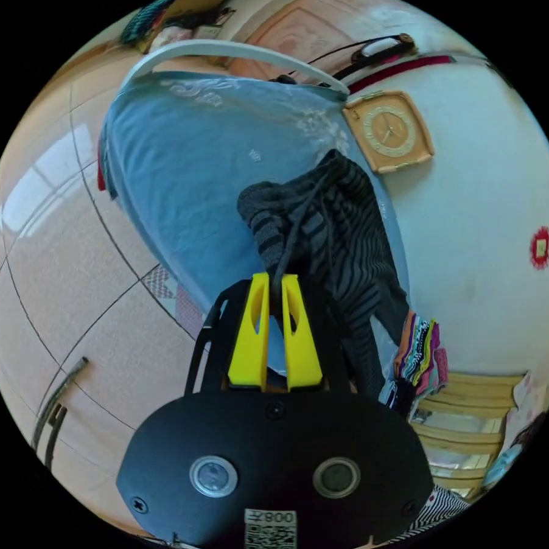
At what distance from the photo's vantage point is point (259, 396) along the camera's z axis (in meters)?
0.050

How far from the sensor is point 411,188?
76.5cm

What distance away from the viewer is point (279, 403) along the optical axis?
0.157 ft

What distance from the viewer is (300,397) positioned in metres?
0.050
